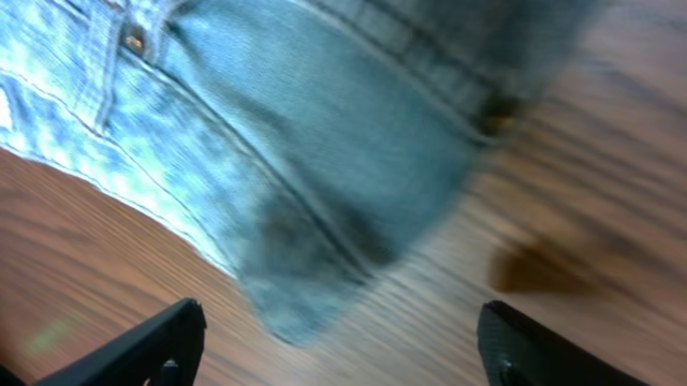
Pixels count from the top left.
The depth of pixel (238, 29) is 100 mm.
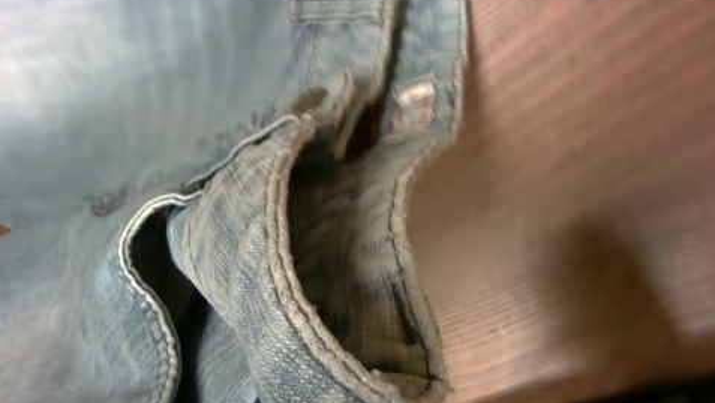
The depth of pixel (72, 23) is 304 mm.
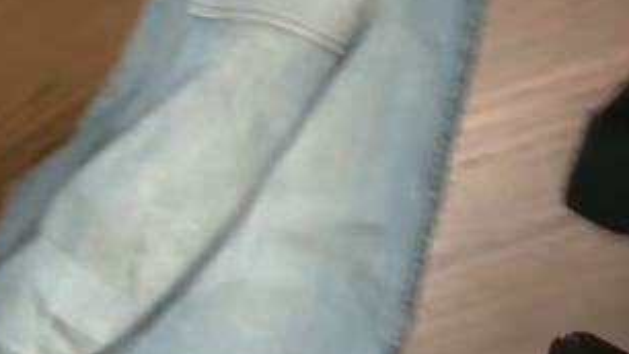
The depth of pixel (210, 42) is 394 mm.
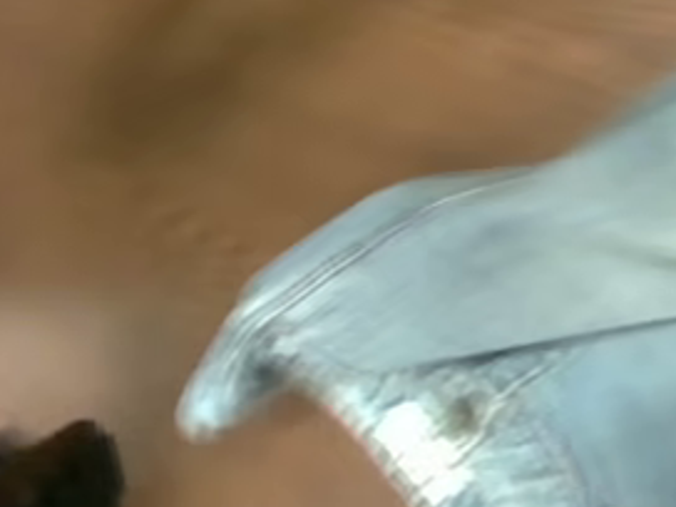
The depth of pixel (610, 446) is 366 mm.
